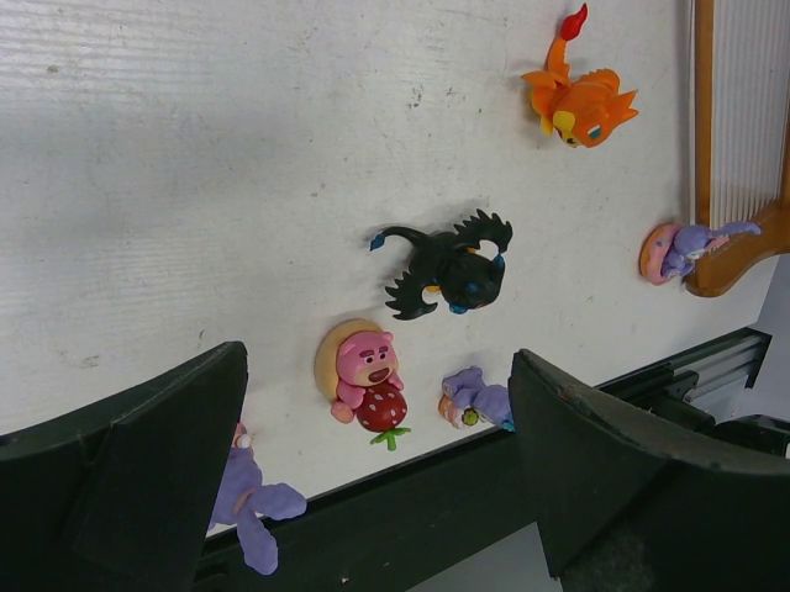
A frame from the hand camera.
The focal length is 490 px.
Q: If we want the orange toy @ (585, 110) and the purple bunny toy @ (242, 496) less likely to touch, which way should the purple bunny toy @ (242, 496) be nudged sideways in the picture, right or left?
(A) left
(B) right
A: (A)
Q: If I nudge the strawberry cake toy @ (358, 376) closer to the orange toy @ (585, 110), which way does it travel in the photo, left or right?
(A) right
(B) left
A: (A)
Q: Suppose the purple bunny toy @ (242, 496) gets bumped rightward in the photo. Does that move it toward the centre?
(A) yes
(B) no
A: (A)
